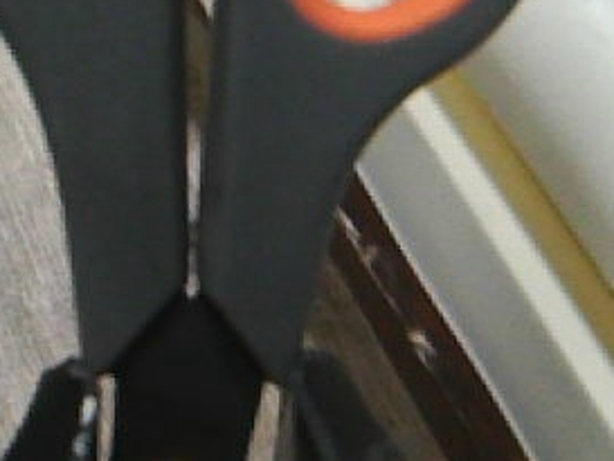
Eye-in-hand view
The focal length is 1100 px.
**What's the camera's distance to point column 174, row 66?
a: 24.9 cm
b: 9.6 cm
c: 15.5 cm**
b

**The scissors at column 165, row 34 or point column 3, row 423, farther from camera?
a: the scissors at column 165, row 34
b: point column 3, row 423**
b

**What's the depth to point column 118, row 104?
a: 1.2 cm
b: 4.8 cm
c: 2.4 cm
d: 9.5 cm**
d

